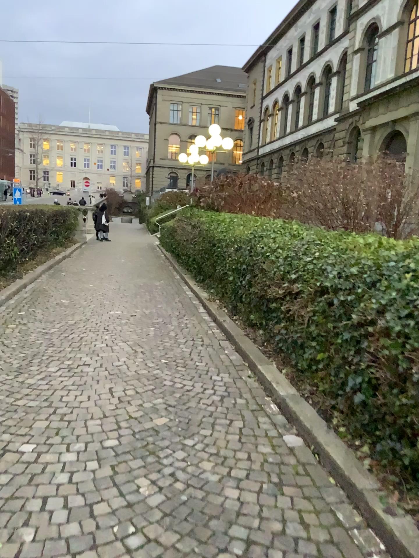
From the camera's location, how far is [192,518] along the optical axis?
2195 millimetres

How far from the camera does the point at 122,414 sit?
3.26m

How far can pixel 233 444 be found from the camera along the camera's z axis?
9.61ft

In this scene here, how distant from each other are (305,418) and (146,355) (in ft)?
6.27

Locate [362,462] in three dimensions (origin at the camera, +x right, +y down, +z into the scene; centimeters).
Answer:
(89, 110, 267)

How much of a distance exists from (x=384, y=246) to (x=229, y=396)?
1756 millimetres

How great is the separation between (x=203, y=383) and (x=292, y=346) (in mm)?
893

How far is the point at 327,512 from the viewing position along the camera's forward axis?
2.29m

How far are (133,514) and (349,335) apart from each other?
185 centimetres

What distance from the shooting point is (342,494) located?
7.95 feet

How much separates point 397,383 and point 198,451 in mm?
1235

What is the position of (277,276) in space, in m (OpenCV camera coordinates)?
(0.74, 0.04, 4.97)

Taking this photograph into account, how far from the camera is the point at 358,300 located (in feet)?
10.9

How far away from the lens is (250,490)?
2.44m

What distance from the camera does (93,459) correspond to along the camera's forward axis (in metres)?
2.66

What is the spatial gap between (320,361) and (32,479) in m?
2.15

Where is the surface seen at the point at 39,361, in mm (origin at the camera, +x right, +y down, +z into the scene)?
(-1580, 831, 4305)

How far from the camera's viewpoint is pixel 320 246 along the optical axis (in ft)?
14.9
